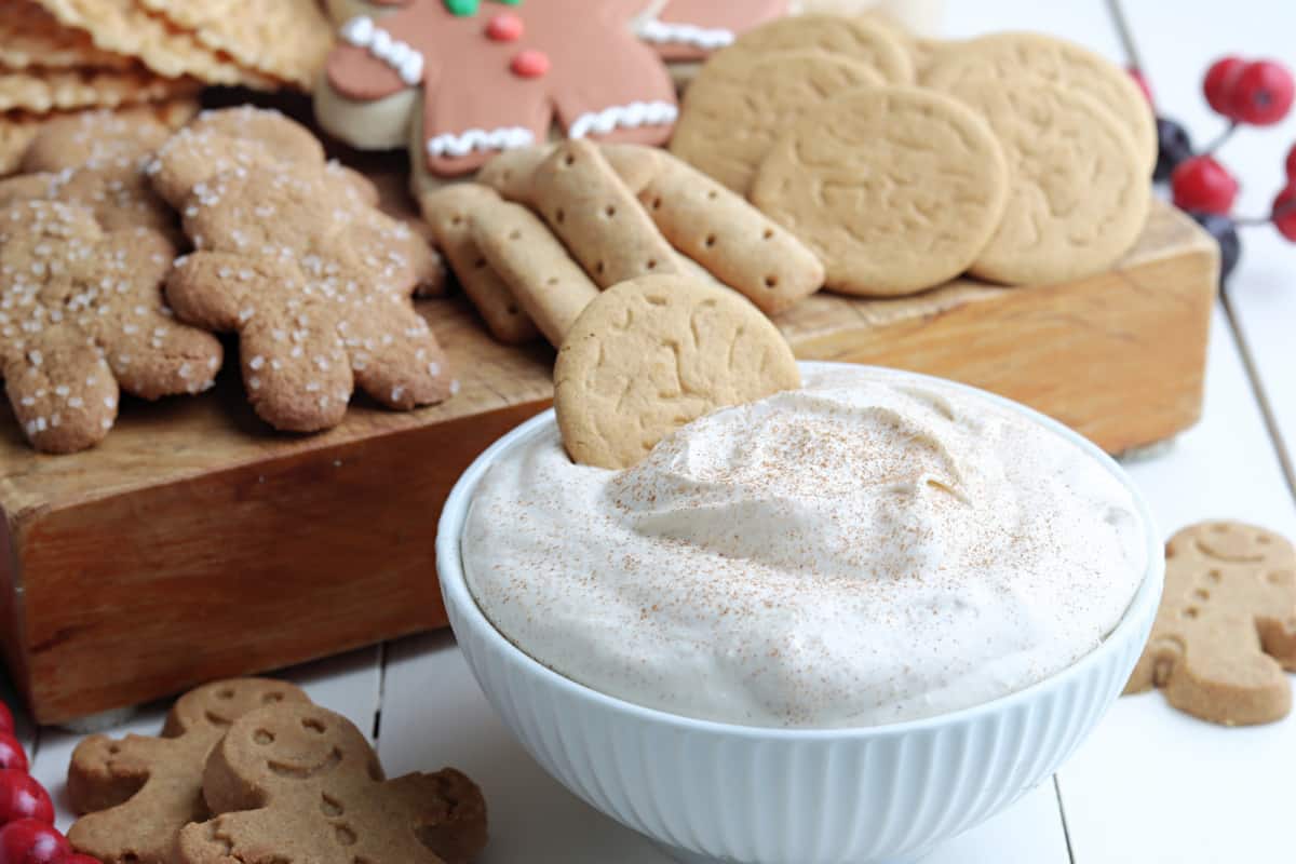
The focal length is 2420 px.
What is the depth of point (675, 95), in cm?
58.3
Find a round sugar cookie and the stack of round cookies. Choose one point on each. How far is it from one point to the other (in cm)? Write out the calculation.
Round sugar cookie: pixel (887, 188), depth ≈ 53.1 cm
Stack of round cookies: pixel (927, 151), depth ≈ 53.2 cm
Difference in the image plane ≈ 1.2 cm
Depth difference = 53.2 − 53.1 = 0.1 cm
Distance = √(difference in the image plane² + depth difference²) = √(1.2² + 0.1²) = 1.2 cm
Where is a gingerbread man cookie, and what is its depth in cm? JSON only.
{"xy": [302, 283], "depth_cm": 49.4}
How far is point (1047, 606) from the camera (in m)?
0.40
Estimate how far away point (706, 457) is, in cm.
42.4
